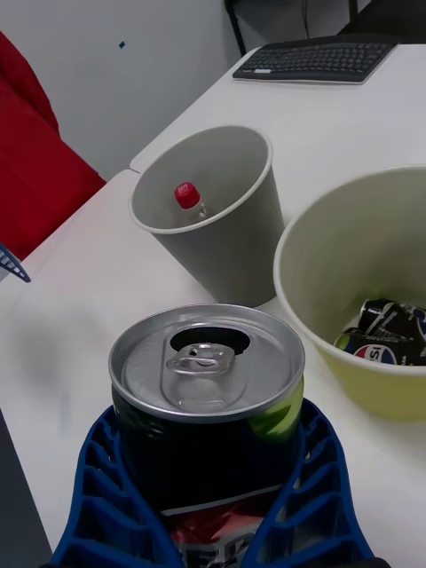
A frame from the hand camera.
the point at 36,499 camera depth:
20.8 in
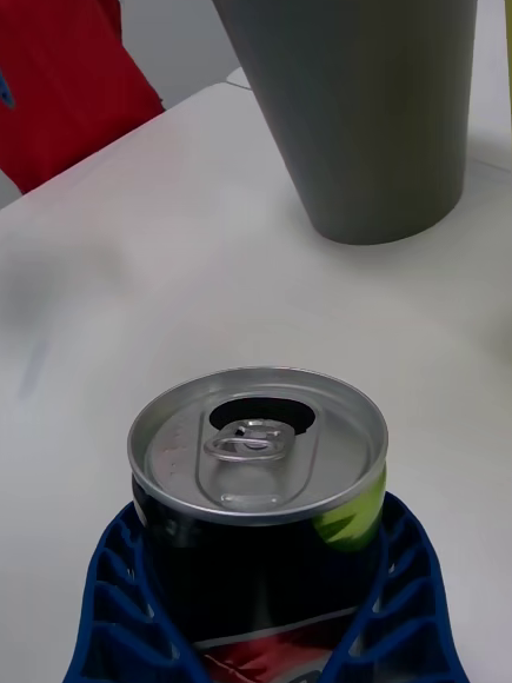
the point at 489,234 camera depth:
15.3 in
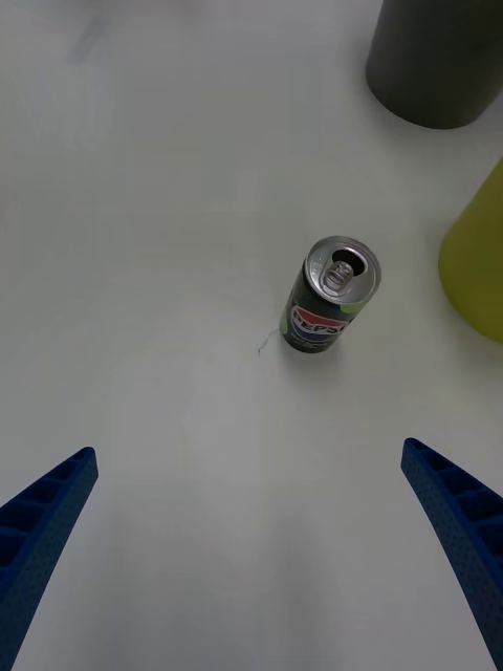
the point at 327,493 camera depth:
12.4 in
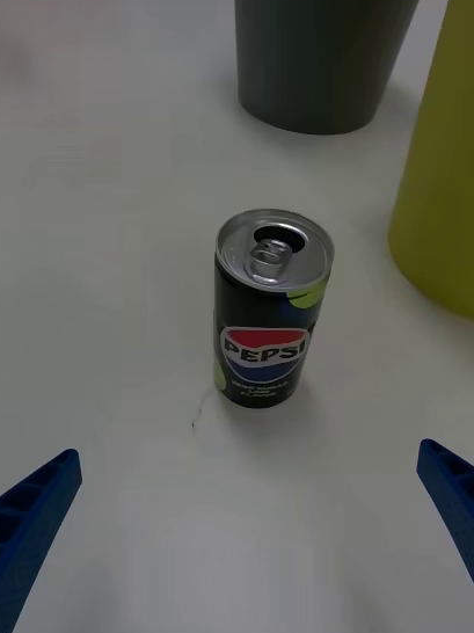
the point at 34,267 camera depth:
12.5 in
